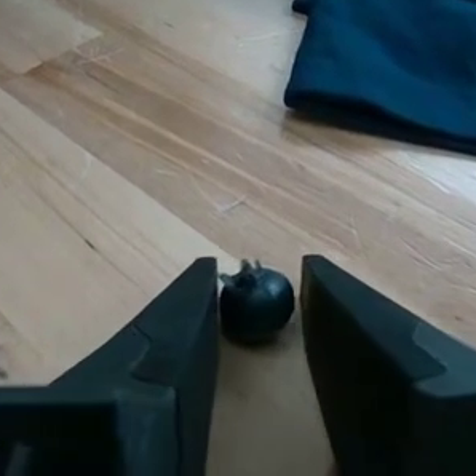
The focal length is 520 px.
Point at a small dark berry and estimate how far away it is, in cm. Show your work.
Position in the image: (257, 293)
Endpoints: (257, 262), (257, 344)
Size in pixels = 344 − 262 = 82 px
Physical size ≈ 1.6 cm
Distance from the camera = focal length × physical size ÷ size in pixels = 520 × 1.6 ÷ 82 = 10.1 cm
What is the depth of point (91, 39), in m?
0.188
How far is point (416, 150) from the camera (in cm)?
14.3
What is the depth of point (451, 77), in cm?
16.2
